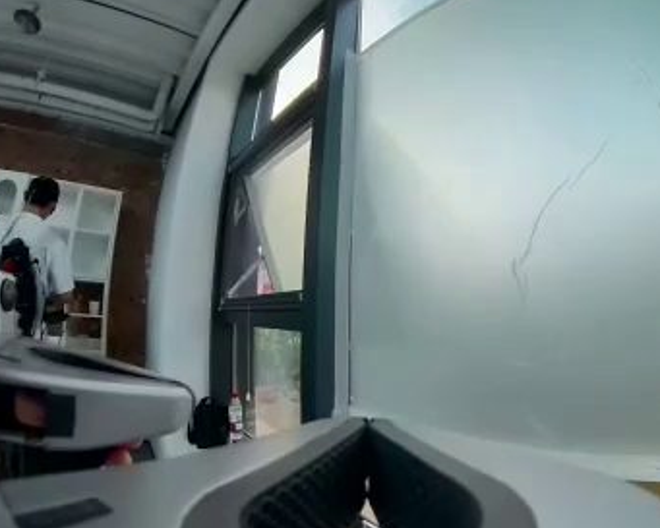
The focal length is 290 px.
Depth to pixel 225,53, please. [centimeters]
It's about 149.5 cm away.
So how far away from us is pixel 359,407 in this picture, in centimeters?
Roughly 74.4 cm.
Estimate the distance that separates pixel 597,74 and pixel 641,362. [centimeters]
About 53.2 cm.
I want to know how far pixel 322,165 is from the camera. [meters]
Depth: 0.834 m.
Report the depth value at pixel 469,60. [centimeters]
I'd estimate 59.7 cm.
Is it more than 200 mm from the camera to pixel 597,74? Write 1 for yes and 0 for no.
1
